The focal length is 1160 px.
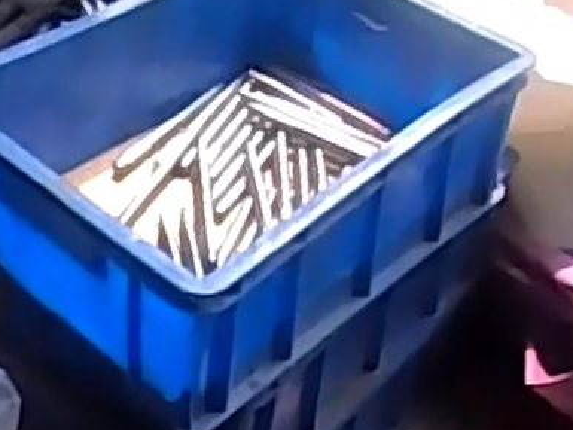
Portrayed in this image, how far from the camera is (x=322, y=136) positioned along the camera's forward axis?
1.03 meters

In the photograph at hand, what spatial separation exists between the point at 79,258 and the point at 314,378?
253 millimetres

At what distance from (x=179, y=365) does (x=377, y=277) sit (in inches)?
8.04

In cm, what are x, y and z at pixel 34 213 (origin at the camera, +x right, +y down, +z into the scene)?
(-17.0, -0.1, 77.9)

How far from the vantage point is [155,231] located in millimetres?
930

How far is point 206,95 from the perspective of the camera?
106.7 centimetres

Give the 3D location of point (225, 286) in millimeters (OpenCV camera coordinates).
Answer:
(-37, 43, 710)

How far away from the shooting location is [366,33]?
1.04m

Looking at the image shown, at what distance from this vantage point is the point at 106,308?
782 millimetres

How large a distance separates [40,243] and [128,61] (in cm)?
23.1

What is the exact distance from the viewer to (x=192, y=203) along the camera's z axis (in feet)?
3.16

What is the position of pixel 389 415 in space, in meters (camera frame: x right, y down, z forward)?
(0.100, 0.197, 1.162)

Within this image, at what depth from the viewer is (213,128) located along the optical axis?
3.366 feet

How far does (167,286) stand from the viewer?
722 millimetres

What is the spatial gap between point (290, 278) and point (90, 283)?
13.5 cm

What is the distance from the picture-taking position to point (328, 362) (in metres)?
0.93

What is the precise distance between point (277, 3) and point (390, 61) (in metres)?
0.12
